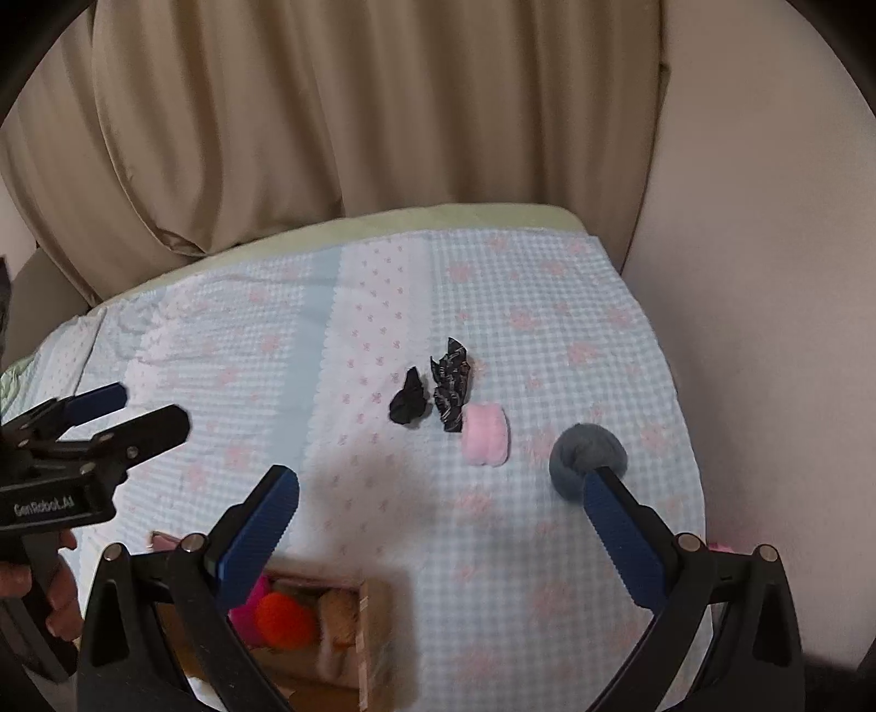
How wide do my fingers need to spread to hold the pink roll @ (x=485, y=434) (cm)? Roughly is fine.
6cm wide.

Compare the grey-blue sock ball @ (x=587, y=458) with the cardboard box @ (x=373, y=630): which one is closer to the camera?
The cardboard box sits closer.

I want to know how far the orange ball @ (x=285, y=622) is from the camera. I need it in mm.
The depth is 255mm.

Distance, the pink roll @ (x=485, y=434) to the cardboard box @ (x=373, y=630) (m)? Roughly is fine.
Somewhere around 0.25m.

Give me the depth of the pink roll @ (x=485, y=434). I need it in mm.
That's 388mm.

